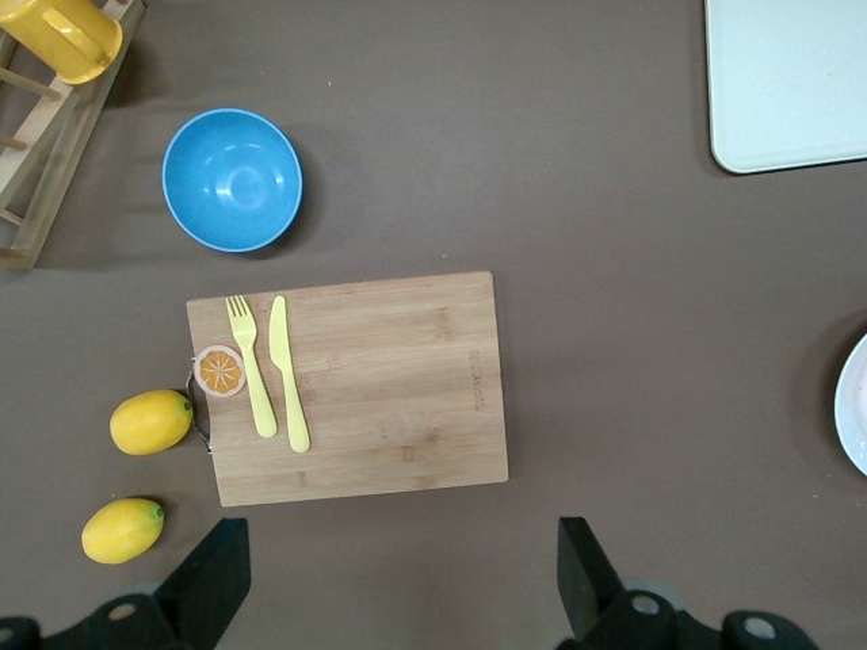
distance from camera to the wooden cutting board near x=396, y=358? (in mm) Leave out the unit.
572
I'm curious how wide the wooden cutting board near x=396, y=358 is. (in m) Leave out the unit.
0.324
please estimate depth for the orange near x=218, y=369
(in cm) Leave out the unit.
56.9
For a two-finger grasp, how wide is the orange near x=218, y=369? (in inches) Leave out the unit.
2.2
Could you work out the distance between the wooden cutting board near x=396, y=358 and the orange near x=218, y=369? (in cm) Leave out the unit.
19.3
